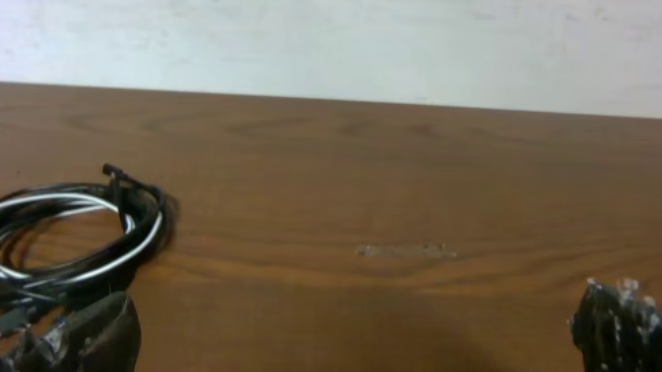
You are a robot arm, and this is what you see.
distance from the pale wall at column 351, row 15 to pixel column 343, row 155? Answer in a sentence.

The pale wall at column 351, row 15 and pixel column 343, row 155 sit about 7.7 inches from each other.

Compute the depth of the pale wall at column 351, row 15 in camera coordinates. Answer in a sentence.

The picture puts the pale wall at column 351, row 15 at a depth of 21.8 inches.

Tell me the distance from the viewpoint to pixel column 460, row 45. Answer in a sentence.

Pixel column 460, row 45 appears at a camera distance of 22.4 inches.

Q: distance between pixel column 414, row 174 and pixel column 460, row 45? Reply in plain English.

Straight-line distance, pixel column 414, row 174 to pixel column 460, row 45: 8.7 inches.

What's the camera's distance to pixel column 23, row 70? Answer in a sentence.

Pixel column 23, row 70 sits 24.3 inches from the camera.

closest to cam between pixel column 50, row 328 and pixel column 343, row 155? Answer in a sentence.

In the comparison between pixel column 50, row 328 and pixel column 343, row 155, the closer to the camera is pixel column 50, row 328.

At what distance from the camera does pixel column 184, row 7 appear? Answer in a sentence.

The distance between the camera and pixel column 184, row 7 comes out to 22.0 inches.

